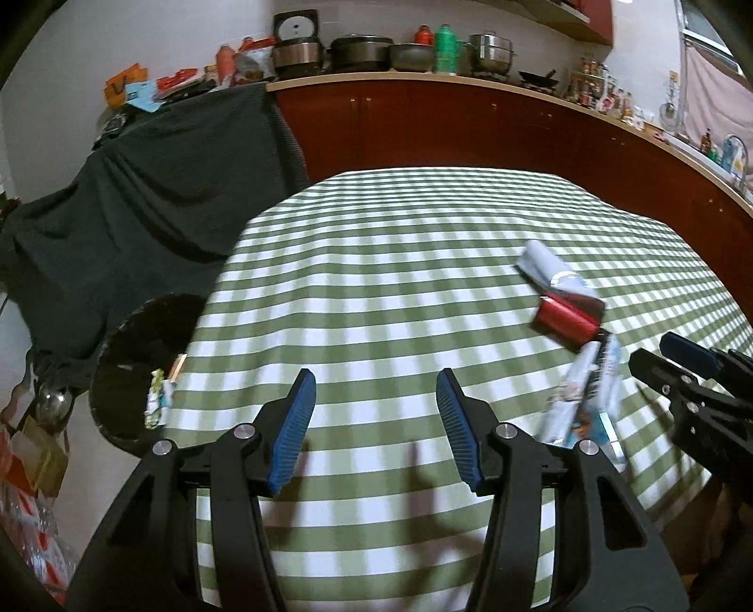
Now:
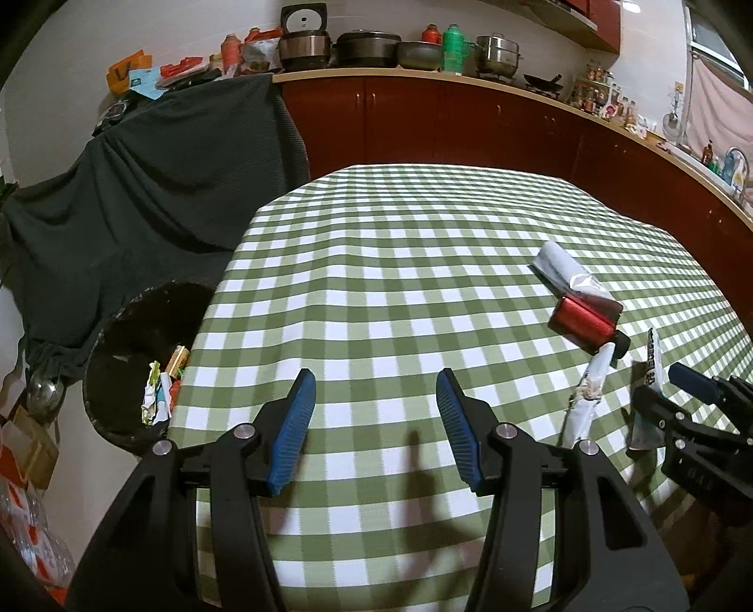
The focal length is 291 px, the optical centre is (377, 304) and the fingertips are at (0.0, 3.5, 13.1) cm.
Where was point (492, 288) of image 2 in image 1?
[471, 290]
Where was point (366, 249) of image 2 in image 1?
[349, 256]
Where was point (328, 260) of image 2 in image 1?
[312, 268]
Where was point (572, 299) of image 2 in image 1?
[553, 298]
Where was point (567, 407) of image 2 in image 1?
[544, 408]
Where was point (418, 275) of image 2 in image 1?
[398, 280]
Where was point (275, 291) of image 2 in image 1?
[261, 300]
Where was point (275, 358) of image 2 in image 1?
[259, 364]
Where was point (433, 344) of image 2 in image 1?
[412, 348]
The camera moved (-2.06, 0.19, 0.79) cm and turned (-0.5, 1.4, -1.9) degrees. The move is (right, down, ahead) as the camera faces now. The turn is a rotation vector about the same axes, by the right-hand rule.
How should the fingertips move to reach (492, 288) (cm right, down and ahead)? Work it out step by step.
Same point in image 1: (471, 290)
Lens distortion: too large to triangulate
Depth ≈ 22.4 cm
Right of the camera ≈ 9.3 cm
Down from the camera ≈ -1.3 cm
Offset = (right, down, depth) − fingertips = (9.3, -1.3, 22.4) − (0.0, 3.5, 13.1) = (9.3, -4.8, 9.3) cm
Between the fingers? no
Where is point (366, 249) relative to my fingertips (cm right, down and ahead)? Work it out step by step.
Same point in image 1: (349, 256)
Lens distortion: small
With the camera's turn undone = (349, 256) rotated by (0.5, -1.4, 1.9) degrees = (343, 252)
Disparity in x = 343 − 366 = -23 px
Pixels from centre = 343 − 377 = -34 px
Depth = (focal length × move right − pixels from centre × move ahead) / disparity = (291 × (-2.06) − (-34) × 0.79) / (-23) = (-599.46 − (-26.86)) / (-23) = -572.6 / (-23) = 24.9 cm
Right of the camera = (x − centre x) × depth / focal length = (366 − 377) × 24.9 / 291 = -0.9 cm
Down from the camera = (y − centre y) × depth / focal length = (249 − 304) × 24.9 / 291 = -4.7 cm
Offset = (right, down, depth) − fingertips = (-0.9, -4.7, 24.9) − (0.0, 3.5, 13.1) = (-0.9, -8.2, 11.8) cm
Between the fingers? no
